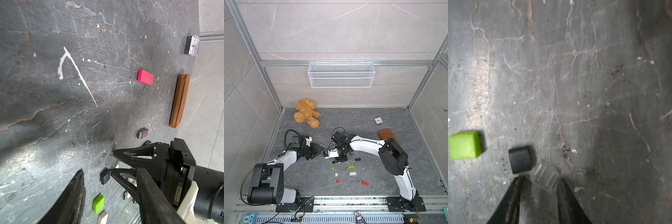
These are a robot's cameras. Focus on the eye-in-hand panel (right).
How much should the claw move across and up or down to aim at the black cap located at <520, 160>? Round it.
Left 2 cm, up 2 cm
